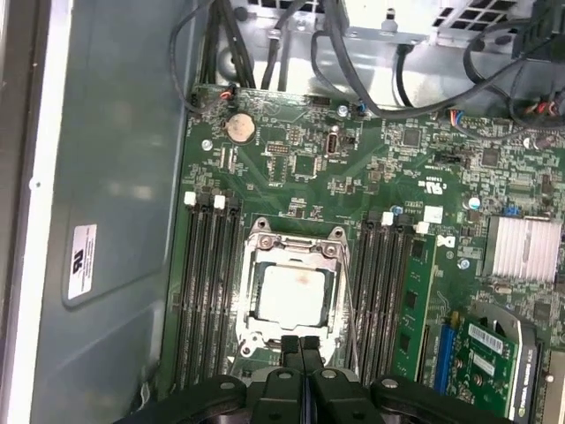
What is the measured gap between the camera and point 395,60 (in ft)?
0.861

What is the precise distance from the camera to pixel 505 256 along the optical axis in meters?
0.242

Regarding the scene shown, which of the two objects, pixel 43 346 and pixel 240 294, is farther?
pixel 240 294

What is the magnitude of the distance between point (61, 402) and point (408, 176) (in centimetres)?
23.8

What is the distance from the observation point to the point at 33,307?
0.108 m

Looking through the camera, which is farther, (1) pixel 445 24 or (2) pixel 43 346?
(1) pixel 445 24

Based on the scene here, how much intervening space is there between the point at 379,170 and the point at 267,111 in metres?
0.090

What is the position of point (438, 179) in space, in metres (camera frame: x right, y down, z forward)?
(0.114, -0.026, 0.251)

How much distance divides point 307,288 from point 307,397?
0.133 metres

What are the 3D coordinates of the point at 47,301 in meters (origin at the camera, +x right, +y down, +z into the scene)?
(-0.085, 0.031, 0.127)

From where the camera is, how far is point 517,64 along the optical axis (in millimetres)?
226

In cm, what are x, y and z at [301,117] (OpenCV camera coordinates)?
(1.5, -7.1, 25.3)

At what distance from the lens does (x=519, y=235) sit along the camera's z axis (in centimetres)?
24.1

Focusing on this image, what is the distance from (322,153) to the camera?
25.3 centimetres

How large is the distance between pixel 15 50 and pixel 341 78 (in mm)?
211

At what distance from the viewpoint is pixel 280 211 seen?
0.254 metres

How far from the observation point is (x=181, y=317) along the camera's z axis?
10.01 inches

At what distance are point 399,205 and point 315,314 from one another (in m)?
0.099

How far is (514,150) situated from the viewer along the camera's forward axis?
0.820ft

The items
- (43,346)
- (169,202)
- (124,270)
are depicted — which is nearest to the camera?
(43,346)

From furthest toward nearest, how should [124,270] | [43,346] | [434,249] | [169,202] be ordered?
1. [169,202]
2. [434,249]
3. [124,270]
4. [43,346]

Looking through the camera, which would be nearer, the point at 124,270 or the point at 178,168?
the point at 124,270

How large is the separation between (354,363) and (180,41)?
25.2 cm
